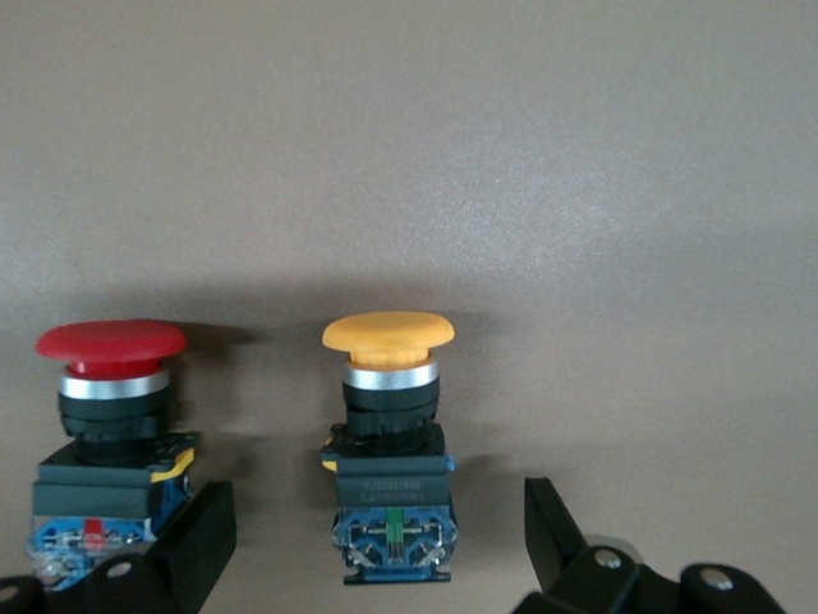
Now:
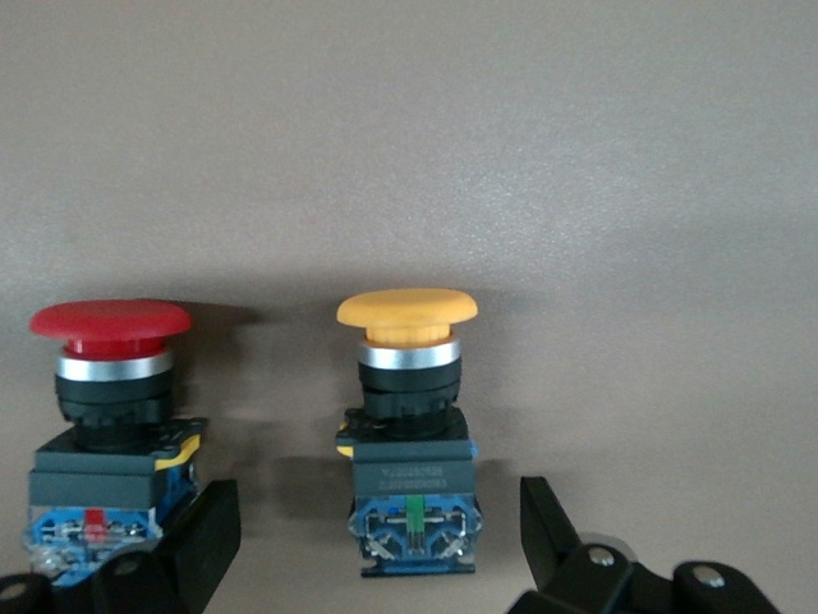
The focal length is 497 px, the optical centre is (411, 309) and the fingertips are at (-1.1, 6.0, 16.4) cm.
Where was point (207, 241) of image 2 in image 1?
[203, 265]
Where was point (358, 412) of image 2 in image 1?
[343, 428]
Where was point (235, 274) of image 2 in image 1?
[229, 296]
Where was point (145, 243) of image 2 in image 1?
[143, 266]
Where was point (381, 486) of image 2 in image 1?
[363, 498]
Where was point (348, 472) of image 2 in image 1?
[333, 484]
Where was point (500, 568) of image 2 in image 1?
[478, 576]
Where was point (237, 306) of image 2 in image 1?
[230, 326]
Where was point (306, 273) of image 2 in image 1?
[295, 295]
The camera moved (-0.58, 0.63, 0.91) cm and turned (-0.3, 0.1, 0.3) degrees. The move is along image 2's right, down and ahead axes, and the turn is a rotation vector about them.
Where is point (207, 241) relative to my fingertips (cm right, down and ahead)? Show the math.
In image 1: (203, 265)
Lens distortion: small
Corrected for the turn = (203, 265) rotated by (0.3, -0.1, -0.3) degrees = (202, 263)
Shift in y = 263 - 241 = 22 px
Pixels from centre = 263 - 309 = -46 px
Depth = (focal length * move down - pixels from centre * move ahead) / shift = (497 * 0.63 - (-46) * 0.91) / 22 = (313.11 - (-41.86)) / 22 = 354.97 / 22 = 16.1 cm
Right of the camera = (x - centre x) * depth / focal length = (207 - 411) * 16.1 / 497 = -6.6 cm
Down from the camera = (y - centre y) * depth / focal length = (241 - 309) * 16.1 / 497 = -2.2 cm
Offset = (right, down, depth) - fingertips = (-6.6, -2.2, 16.1) - (-1.1, 6.0, 16.4) = (-5.5, -8.2, -0.3) cm
Between the fingers? no
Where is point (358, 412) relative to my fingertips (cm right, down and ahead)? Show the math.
In image 1: (343, 428)
Lens distortion: small
Corrected for the turn = (343, 428) rotated by (0.3, -0.1, -0.3) degrees = (343, 426)
Shift in x = 343 - 358 = -15 px
Pixels from centre = 343 - 411 = -68 px
Depth = (focal length * move right - pixels from centre * move ahead) / shift = (497 * (-0.58) - (-68) * 0.91) / (-15) = (-288.26 - (-61.88)) / (-15) = -226.38 / (-15) = 15.1 cm
Right of the camera = (x - centre x) * depth / focal length = (358 - 411) * 15.1 / 497 = -1.6 cm
Down from the camera = (y - centre y) * depth / focal length = (412 - 309) * 15.1 / 497 = 3.1 cm
Offset = (right, down, depth) - fingertips = (-1.6, 3.1, 15.1) - (-1.1, 6.0, 16.4) = (-0.5, -2.9, -1.3) cm
Between the fingers? no
